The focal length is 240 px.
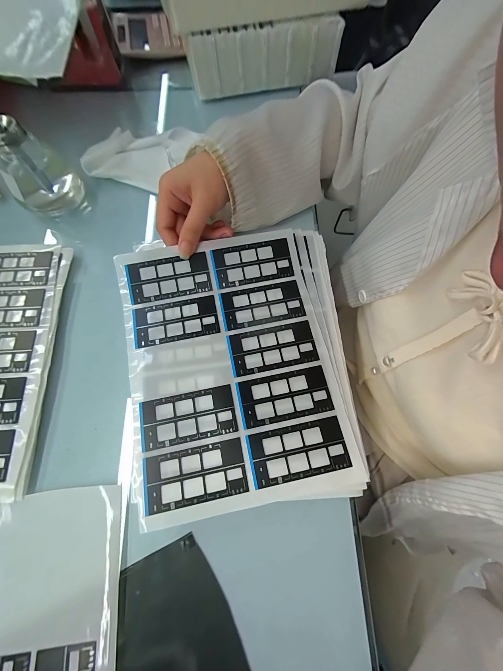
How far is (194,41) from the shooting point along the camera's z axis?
341 millimetres

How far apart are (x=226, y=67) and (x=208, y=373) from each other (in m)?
0.44

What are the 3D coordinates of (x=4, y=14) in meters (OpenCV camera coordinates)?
(-0.415, -0.535, 0.434)

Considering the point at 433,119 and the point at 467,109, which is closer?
the point at 467,109

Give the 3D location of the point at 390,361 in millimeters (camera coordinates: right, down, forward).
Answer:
(151, 31, 262)

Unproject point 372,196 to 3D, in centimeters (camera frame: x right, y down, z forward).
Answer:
(15.5, -17.6, 32.1)

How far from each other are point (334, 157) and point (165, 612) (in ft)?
1.95

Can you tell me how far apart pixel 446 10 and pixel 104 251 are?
463 mm

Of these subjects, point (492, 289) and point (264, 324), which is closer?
point (492, 289)

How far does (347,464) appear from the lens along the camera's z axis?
21.4cm

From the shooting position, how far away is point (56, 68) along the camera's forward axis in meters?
0.35

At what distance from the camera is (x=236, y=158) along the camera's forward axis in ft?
0.81

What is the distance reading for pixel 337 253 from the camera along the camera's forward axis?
0.79 metres

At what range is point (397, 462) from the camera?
0.31 m

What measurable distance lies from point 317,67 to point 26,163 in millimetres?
432

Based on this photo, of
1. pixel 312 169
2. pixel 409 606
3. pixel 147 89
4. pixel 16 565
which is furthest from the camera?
pixel 147 89

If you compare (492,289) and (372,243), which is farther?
(372,243)

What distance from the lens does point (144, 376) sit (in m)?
0.24

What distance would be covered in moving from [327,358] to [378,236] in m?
0.15

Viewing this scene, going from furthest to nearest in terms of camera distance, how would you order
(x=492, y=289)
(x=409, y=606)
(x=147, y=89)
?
(x=147, y=89)
(x=409, y=606)
(x=492, y=289)

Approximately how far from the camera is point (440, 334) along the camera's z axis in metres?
0.22

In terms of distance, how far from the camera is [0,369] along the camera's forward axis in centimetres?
25.0

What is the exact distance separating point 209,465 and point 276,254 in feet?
0.76
